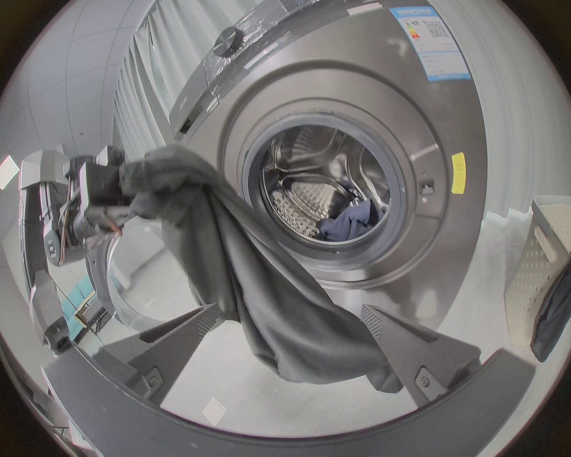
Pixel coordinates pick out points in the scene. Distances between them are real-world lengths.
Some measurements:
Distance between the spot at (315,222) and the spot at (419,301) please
16.7 in
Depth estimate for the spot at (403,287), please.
10.6 in
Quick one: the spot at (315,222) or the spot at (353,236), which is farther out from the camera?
The spot at (315,222)
